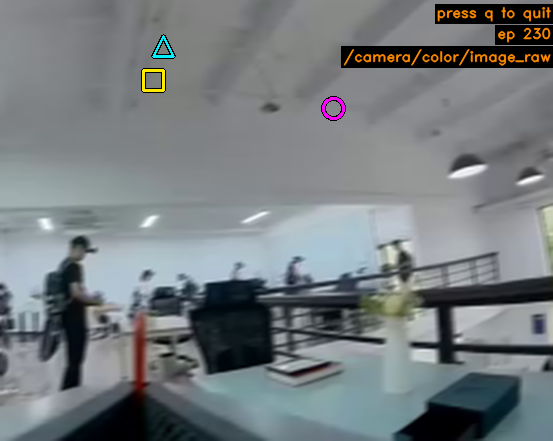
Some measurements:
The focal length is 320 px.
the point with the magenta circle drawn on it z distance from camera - 5.42 meters
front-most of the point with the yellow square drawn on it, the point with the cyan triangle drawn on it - the point with the cyan triangle drawn on it
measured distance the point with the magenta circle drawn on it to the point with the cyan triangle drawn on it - 3.13 meters
